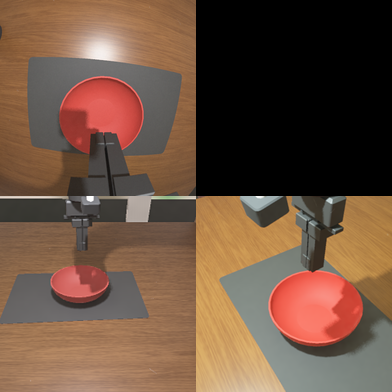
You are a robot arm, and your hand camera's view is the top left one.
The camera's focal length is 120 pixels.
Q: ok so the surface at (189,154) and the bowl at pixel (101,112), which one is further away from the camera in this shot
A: surface at (189,154)
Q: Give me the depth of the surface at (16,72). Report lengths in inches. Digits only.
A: 10.6
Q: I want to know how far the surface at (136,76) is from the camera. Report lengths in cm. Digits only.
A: 28.4
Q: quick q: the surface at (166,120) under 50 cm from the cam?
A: Yes
